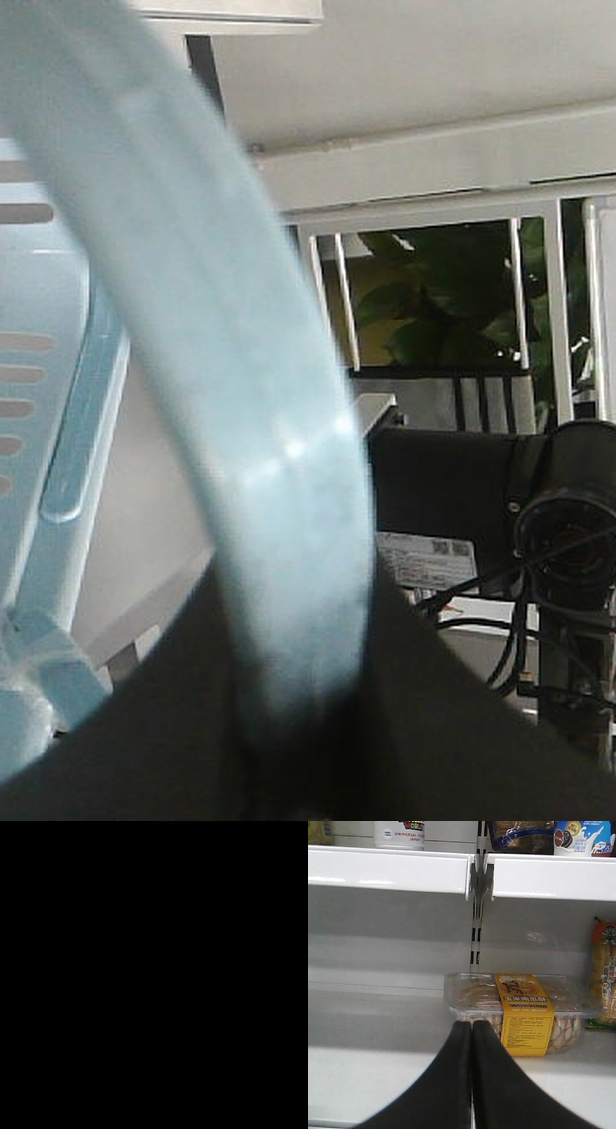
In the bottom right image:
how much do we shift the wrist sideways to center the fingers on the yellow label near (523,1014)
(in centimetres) right 7.5
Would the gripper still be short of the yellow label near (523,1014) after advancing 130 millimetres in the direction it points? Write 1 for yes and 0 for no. 1
